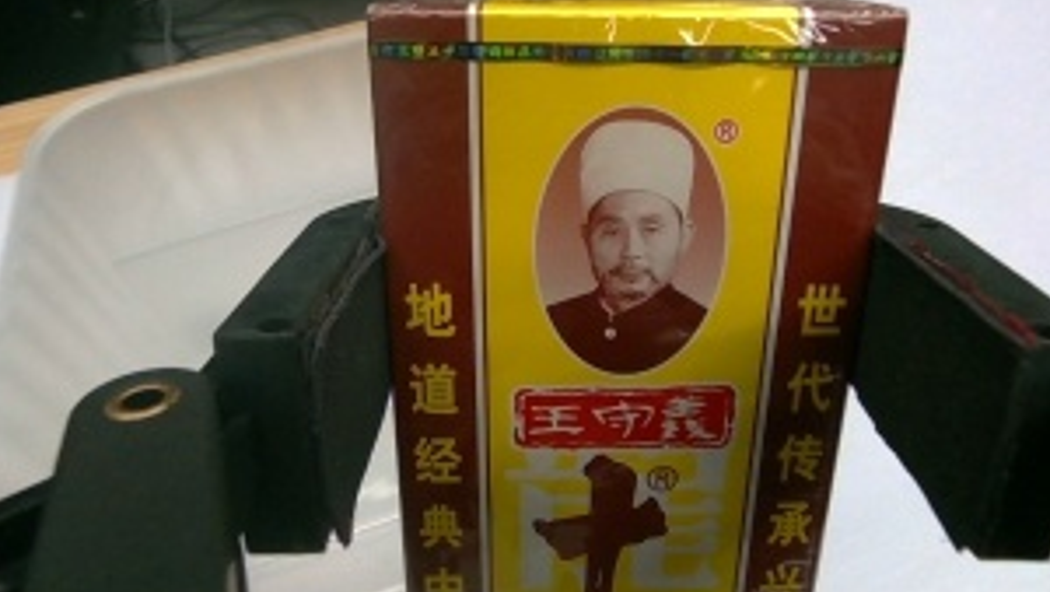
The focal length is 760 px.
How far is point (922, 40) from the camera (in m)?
0.38
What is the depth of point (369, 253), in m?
0.08
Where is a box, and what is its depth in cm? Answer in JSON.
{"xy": [631, 134], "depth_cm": 8.1}
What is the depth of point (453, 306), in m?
0.09
